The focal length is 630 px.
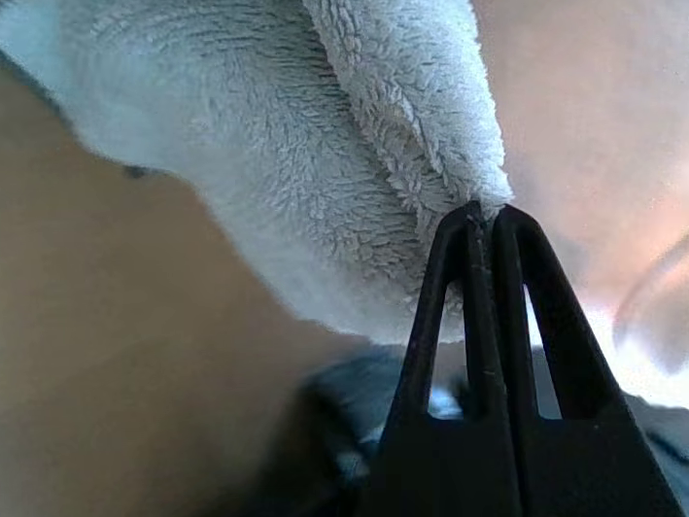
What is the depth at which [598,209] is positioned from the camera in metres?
0.571

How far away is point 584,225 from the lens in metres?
0.574

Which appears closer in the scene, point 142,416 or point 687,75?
point 142,416

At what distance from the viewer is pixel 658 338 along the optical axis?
2.905 ft

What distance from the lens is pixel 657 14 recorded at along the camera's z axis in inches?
17.84

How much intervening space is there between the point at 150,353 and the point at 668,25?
446 mm

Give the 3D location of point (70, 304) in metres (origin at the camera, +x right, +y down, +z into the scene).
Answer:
(-0.130, 0.022, 0.324)

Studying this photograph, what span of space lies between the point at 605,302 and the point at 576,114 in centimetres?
31.7

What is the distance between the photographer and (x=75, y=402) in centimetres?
35.9

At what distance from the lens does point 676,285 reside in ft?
2.629

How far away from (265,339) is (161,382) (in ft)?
0.223

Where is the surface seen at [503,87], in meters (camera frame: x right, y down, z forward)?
(0.106, -0.113, 0.408)

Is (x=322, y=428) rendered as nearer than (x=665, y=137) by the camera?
Yes

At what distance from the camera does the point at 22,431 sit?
0.350 metres

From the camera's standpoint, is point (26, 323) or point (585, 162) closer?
point (26, 323)

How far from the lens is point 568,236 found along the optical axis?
22.37 inches

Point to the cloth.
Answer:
(277,122)

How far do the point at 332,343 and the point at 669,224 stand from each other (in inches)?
17.72
